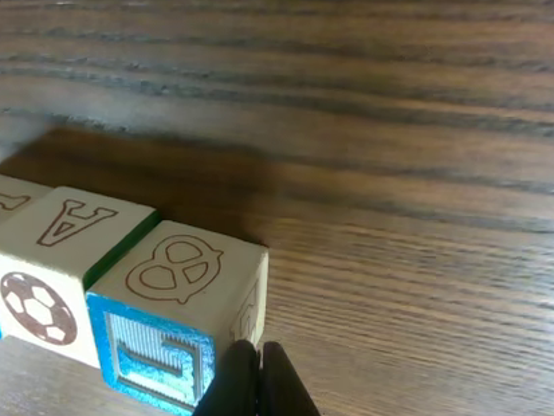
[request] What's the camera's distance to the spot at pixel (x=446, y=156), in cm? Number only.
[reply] 8.3
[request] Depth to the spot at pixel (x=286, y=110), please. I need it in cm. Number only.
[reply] 8.9
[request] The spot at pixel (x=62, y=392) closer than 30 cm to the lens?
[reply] yes
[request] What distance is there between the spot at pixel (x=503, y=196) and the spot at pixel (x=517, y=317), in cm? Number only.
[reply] 2.8
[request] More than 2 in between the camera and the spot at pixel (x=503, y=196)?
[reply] yes
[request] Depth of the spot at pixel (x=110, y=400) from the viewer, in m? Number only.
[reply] 0.167
